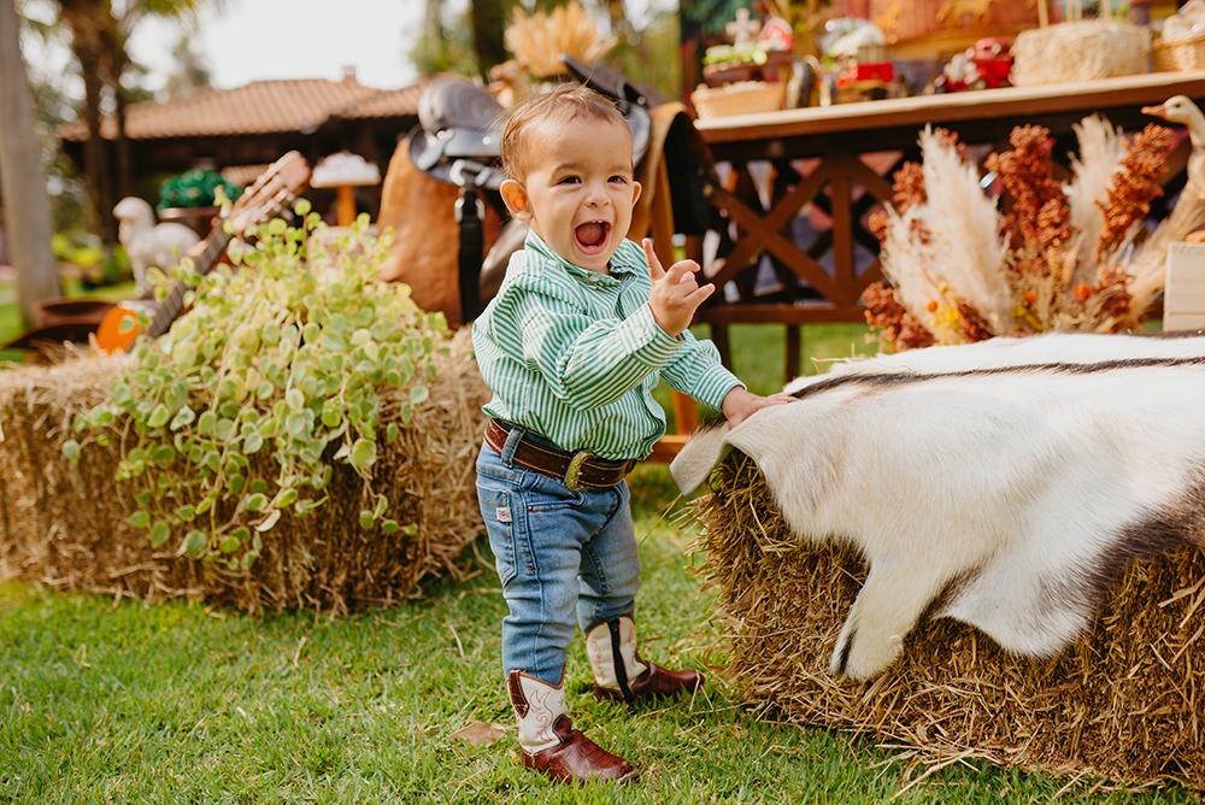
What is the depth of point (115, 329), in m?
3.66
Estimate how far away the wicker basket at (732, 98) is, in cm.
384.2
